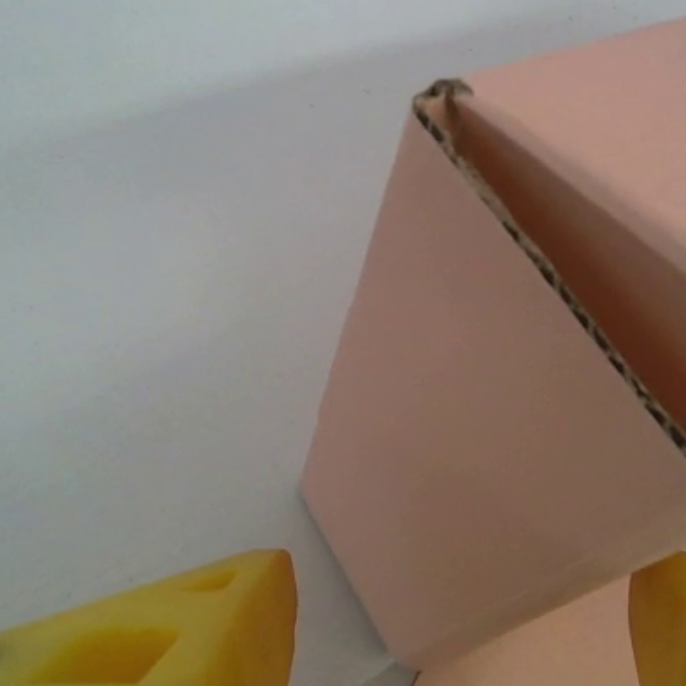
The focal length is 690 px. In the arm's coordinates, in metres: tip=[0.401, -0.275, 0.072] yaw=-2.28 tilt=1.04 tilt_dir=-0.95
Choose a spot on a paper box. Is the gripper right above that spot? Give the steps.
Paper box: at (627, 228)
Going straight down, the gripper lands at: (450, 585)
Gap right in the image ≈ -0.004 m
Gap up in the image ≈ 0.022 m
Image right, in the arm's axes = (cos(yaw), sin(yaw)) = (cos(-2.28), sin(-2.28)) = (-0.651, -0.759)
Image up, in the arm's axes = (-sin(yaw), cos(yaw)) = (0.759, -0.651)
Move = gap right × image right + gap up × image up = -0.004 × (-0.651, -0.759) + 0.022 × (0.759, -0.651) = (0.019, -0.011) m
Goal = tip + move = (0.401, -0.275) + (0.019, -0.011) = (0.420, -0.286) m
Distance to move = √(0.019² + (-0.011)²) = 0.022 m
Lined up (within 0.02 m)? 0.022 ≥ 0.02, so no
